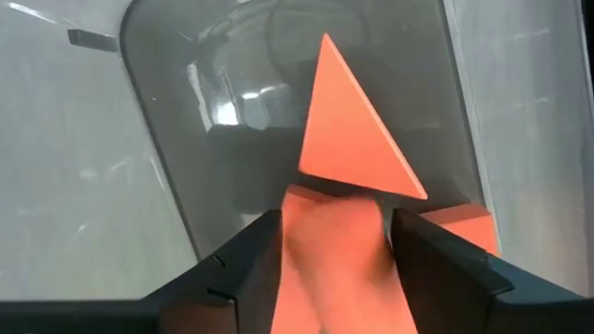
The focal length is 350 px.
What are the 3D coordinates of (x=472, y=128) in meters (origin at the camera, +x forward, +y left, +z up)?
(0.135, -0.069, 0.015)

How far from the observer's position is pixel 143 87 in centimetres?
14.3

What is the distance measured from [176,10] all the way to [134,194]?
77 millimetres

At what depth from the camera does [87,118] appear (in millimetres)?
147

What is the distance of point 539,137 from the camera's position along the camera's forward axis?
134mm

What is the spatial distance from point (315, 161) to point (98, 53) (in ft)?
0.333

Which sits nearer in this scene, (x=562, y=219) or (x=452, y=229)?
(x=452, y=229)

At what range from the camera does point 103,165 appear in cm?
15.0

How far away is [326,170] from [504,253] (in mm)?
92

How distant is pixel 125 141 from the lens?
0.148 m

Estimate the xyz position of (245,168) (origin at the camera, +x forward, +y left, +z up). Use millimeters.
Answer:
(146, 21, -1)

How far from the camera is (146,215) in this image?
0.154 metres

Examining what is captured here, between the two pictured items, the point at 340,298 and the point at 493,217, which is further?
the point at 493,217

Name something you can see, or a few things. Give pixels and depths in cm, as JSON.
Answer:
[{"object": "orange-red wedge", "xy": [347, 126], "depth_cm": 10.5}, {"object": "blurred orange-red block", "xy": [341, 291], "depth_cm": 10.8}]

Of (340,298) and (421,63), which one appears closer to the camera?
(340,298)

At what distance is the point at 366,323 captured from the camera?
0.106 meters

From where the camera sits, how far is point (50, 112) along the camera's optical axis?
14.8cm

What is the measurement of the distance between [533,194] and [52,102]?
19.9 cm
